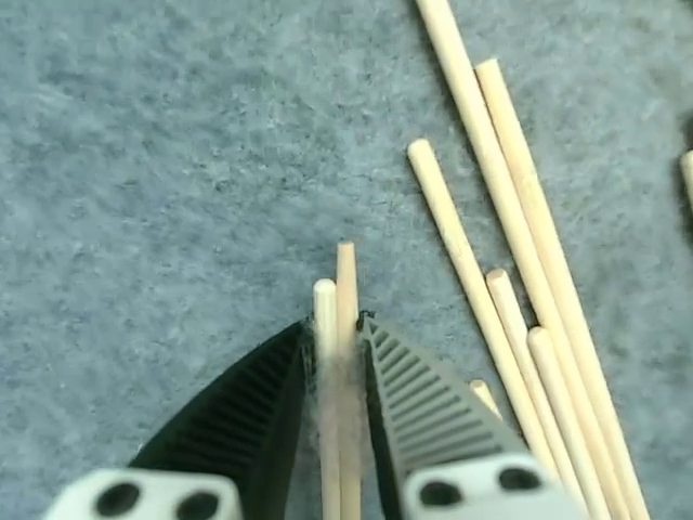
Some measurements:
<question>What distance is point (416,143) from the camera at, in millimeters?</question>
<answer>I'd estimate 113 millimeters.</answer>
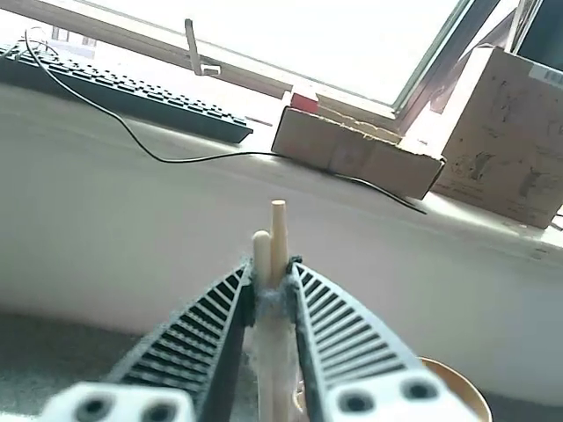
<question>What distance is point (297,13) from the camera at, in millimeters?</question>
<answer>I'd estimate 710 millimeters.</answer>
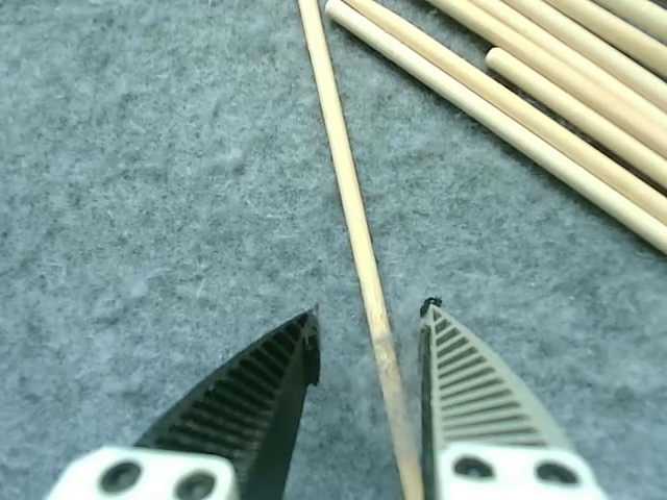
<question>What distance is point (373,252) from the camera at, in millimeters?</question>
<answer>I'd estimate 138 millimeters.</answer>
